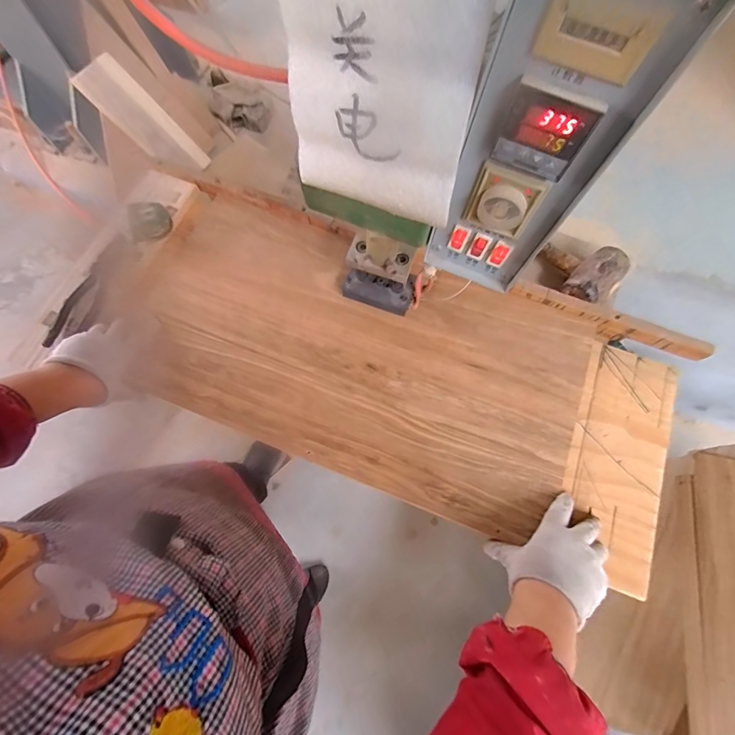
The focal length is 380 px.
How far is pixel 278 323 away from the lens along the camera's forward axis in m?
0.56

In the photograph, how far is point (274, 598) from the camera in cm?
40.2

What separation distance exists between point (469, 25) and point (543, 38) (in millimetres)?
37

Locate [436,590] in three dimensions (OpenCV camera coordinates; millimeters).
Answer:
(211, 678, 1156)

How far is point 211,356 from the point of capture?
1.762 feet

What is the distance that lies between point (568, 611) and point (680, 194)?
148.6cm

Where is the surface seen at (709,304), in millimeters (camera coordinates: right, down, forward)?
(1015, -187, 1128)

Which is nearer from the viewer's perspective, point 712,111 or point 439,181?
point 439,181

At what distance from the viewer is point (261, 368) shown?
53.3 centimetres

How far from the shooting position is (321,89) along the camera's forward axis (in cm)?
24.4

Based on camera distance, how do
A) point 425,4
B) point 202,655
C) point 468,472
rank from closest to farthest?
point 425,4 → point 202,655 → point 468,472

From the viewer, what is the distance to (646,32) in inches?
6.78

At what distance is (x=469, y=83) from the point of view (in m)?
0.21

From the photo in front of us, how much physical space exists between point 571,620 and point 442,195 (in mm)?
389

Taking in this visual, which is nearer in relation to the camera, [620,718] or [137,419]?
[620,718]

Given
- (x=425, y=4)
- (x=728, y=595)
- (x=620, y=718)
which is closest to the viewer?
(x=425, y=4)

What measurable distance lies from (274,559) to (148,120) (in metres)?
1.39

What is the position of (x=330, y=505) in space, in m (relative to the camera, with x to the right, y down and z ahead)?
(-0.120, 0.445, 1.225)

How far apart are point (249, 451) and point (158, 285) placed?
2.602 feet

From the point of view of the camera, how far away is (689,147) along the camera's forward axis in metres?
1.22

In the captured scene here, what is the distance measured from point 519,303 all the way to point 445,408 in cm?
19.8

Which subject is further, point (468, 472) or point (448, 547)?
point (448, 547)

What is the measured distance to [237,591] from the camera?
34.1 cm
